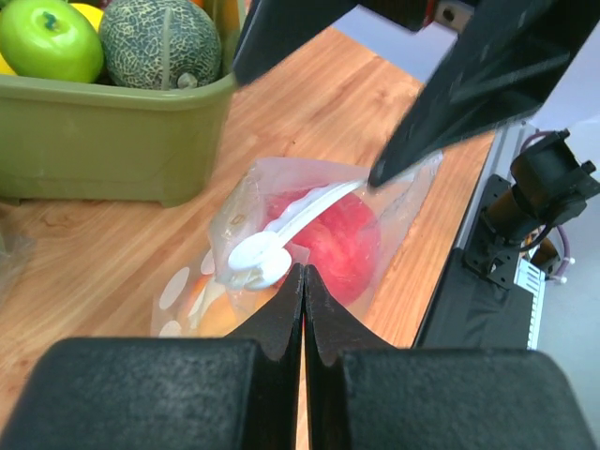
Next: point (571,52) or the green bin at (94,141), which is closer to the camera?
point (571,52)

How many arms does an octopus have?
Eight arms

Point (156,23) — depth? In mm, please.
334

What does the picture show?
Dark robot grippers are over a wooden table with a clear plastic bag holding colorful round items, a white spoon-like utensil, and a container of fruit.

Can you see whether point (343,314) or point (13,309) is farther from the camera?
point (13,309)

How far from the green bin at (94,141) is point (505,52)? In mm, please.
273

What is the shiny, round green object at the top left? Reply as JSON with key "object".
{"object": "green apple"}

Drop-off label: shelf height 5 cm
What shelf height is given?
5 cm

